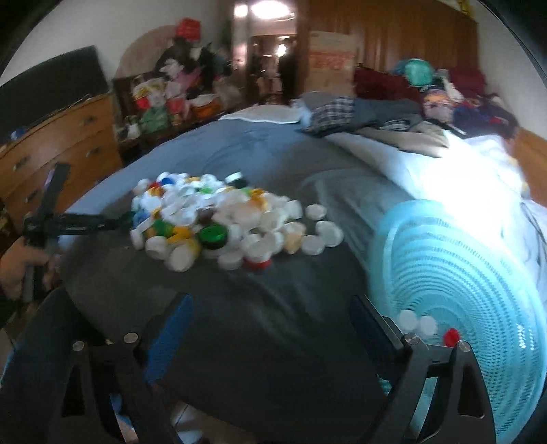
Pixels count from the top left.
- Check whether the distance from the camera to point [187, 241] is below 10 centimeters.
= No.
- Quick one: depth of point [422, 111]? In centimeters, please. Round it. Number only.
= 112
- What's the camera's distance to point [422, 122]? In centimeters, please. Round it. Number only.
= 69
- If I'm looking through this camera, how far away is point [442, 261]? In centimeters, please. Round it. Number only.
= 26
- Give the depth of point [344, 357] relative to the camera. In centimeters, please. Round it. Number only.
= 19
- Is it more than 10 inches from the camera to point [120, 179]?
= Yes.
